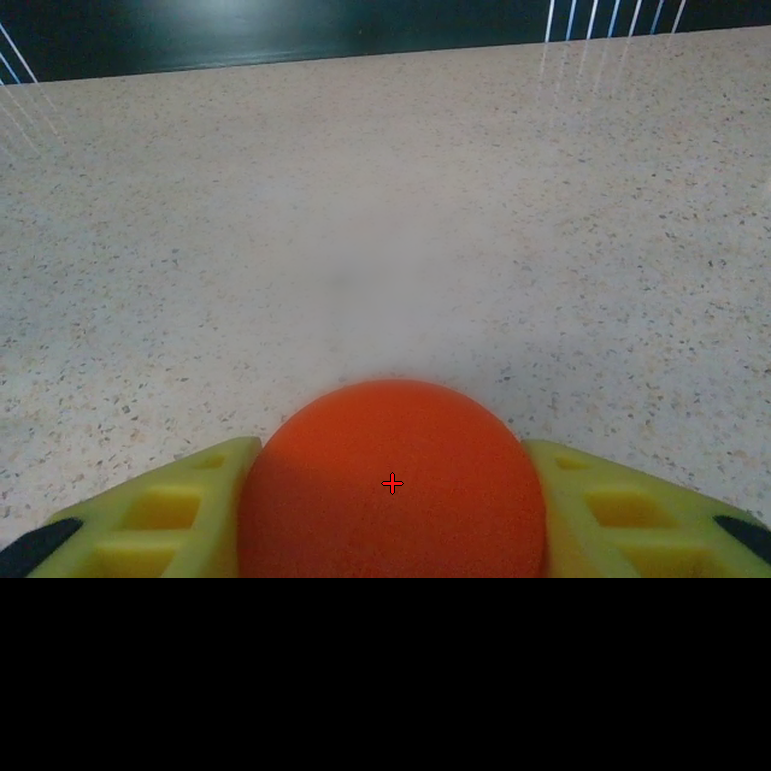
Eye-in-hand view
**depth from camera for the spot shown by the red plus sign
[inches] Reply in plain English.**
Somewhere near 2.9 inches.

